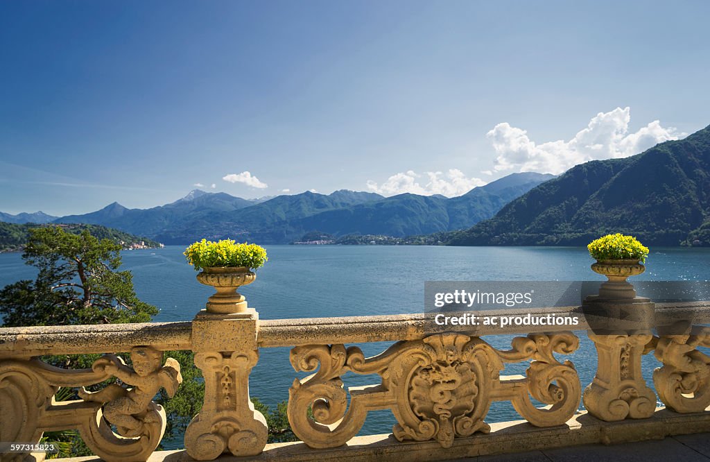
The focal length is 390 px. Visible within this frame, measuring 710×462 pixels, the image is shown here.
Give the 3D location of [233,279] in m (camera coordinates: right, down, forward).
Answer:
(-1.00, 0.40, 3.24)

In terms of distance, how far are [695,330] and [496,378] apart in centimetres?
211

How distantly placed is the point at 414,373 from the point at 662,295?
6092cm

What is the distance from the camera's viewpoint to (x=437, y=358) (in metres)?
3.42

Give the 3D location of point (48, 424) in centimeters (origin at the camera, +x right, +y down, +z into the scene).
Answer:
(-244, 153, 312)

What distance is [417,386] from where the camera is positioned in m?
3.47

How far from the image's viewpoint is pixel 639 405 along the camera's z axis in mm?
3807

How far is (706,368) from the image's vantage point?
12.9ft

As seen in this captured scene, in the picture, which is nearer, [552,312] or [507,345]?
[552,312]

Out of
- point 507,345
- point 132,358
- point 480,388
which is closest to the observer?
point 132,358

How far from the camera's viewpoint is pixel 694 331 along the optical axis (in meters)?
3.87

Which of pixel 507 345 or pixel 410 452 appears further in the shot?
pixel 507 345

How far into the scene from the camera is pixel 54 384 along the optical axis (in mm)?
3145

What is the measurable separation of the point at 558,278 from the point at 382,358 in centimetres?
8271

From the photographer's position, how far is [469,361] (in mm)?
3520

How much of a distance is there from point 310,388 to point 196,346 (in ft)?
3.25

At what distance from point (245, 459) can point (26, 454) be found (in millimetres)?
1674

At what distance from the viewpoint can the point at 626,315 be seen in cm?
379

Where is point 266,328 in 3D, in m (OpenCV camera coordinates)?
(-0.74, 0.82, 3.31)

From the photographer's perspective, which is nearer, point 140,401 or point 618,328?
point 140,401

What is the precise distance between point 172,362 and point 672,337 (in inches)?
185

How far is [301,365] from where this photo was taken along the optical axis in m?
3.33

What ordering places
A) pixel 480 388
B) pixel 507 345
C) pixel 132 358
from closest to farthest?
1. pixel 132 358
2. pixel 480 388
3. pixel 507 345
